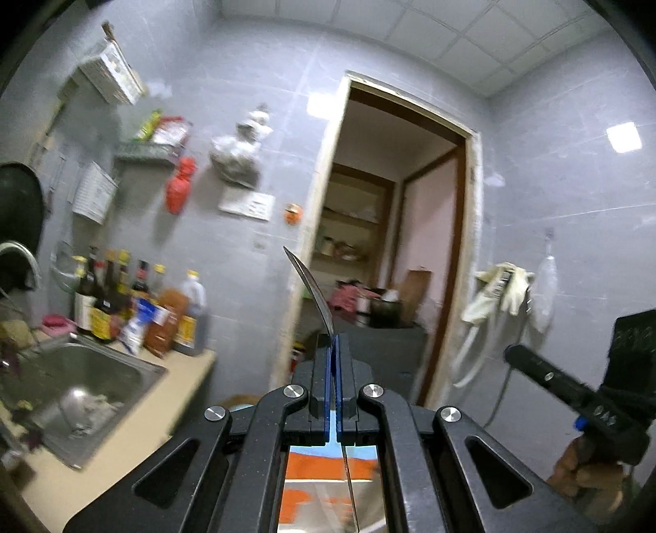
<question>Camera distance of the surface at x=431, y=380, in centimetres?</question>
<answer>The depth is 104.1 centimetres.</answer>
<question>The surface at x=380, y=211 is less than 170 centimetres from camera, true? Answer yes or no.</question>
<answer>No</answer>
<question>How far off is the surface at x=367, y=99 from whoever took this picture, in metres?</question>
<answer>About 0.981 metres.</answer>
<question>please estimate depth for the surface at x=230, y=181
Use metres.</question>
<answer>The depth is 0.756 metres.</answer>
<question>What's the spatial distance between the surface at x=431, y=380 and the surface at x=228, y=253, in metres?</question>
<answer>1.020 metres</answer>
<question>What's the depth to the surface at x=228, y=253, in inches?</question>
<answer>Roughly 30.4 inches from the viewpoint.</answer>
